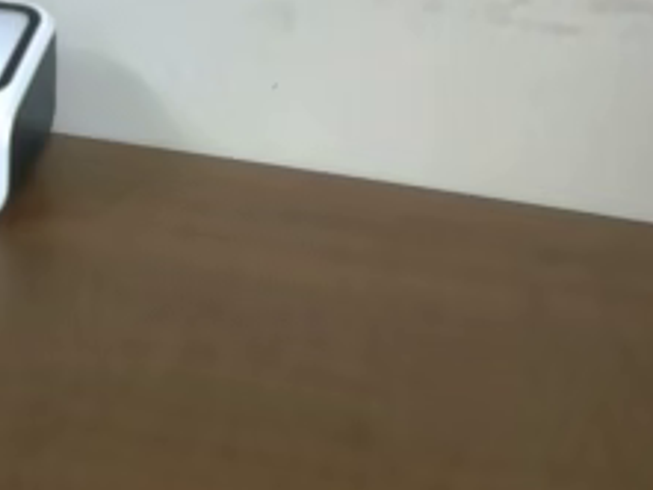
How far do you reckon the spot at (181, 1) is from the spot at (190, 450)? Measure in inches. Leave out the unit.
12.9
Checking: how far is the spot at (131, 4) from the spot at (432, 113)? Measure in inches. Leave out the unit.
7.9
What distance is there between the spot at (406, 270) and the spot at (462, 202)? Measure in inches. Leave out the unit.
4.4
